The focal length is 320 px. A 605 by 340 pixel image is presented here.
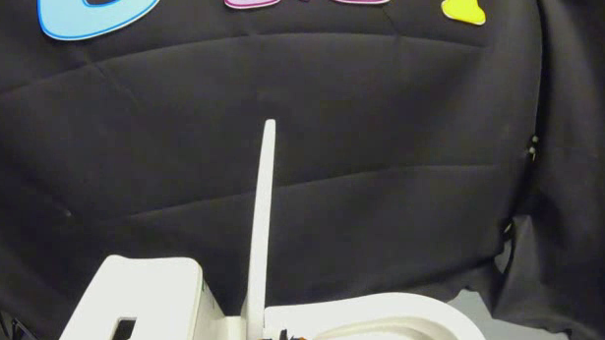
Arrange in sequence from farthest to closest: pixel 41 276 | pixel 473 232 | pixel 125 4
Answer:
pixel 473 232, pixel 41 276, pixel 125 4

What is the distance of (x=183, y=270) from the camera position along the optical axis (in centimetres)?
46.0

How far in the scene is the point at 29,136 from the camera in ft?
1.714

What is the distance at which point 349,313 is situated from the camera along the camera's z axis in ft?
1.774

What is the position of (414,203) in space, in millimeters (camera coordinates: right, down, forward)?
(307, 98, 839)

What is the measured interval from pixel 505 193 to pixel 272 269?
0.803m

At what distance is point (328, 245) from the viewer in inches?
32.06

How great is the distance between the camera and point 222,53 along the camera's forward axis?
599mm

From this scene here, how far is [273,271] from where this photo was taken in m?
0.801

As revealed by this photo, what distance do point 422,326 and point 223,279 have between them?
50.8 cm

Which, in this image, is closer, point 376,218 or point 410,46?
point 410,46

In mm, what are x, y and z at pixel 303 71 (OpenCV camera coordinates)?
(5, -240, 651)

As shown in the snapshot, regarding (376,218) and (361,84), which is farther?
(376,218)

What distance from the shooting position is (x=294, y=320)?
1.731 ft

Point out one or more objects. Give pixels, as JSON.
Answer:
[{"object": "toilet lid", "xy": [260, 231]}]

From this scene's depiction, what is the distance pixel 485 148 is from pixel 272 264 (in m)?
0.713

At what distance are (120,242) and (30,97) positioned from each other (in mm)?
456

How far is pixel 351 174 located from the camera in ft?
2.496
